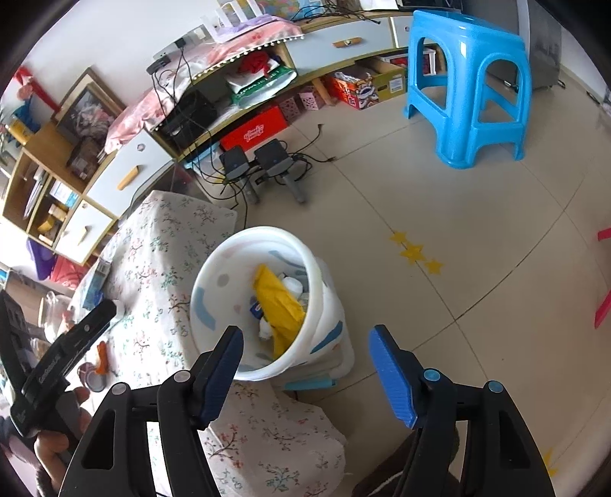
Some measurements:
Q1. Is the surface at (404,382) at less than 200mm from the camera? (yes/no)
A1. Yes

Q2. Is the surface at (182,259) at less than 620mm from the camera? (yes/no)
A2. Yes

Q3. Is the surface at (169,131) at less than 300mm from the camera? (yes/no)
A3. No

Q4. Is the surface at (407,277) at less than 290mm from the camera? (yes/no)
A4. No

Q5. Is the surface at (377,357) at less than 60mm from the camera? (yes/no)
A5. No

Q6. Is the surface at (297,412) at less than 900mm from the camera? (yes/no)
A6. Yes

